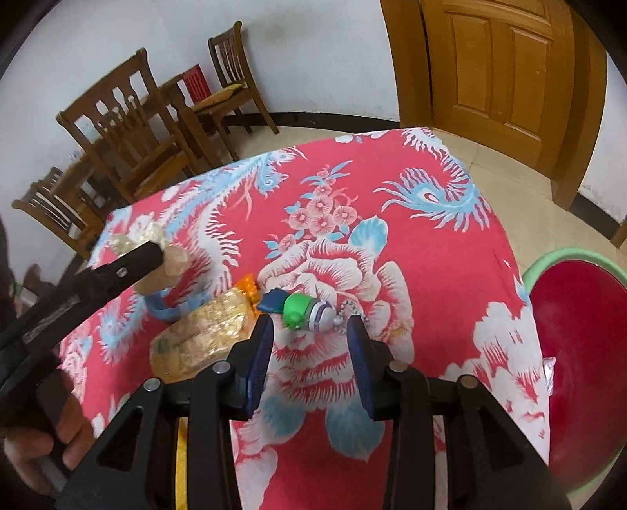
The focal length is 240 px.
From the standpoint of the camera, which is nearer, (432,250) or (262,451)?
(262,451)

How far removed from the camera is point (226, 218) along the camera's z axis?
0.763 ft

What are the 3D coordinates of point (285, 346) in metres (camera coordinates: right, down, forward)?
(-0.016, 0.054, 0.143)

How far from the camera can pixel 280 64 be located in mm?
1146

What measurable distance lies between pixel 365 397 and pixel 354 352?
0.027m

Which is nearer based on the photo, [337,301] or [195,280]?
[337,301]

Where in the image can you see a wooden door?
(498, 67)

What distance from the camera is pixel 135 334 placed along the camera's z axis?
7.12 inches

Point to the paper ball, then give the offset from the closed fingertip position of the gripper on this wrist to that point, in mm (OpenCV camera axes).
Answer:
(174, 257), offset (-101, -38, 26)

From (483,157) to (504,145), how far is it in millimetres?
178

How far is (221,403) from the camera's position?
62 millimetres

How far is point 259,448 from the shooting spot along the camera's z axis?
0.107m

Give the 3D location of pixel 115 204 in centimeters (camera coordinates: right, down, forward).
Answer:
(-107.3, -30.3, 96.7)

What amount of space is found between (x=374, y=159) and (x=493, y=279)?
0.537ft

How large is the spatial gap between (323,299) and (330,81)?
1402 millimetres

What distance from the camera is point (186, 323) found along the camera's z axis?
14.6 cm

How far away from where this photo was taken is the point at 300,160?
0.260m

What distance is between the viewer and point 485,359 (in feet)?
0.337

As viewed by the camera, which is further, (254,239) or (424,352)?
(254,239)

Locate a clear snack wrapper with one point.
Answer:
(204, 337)
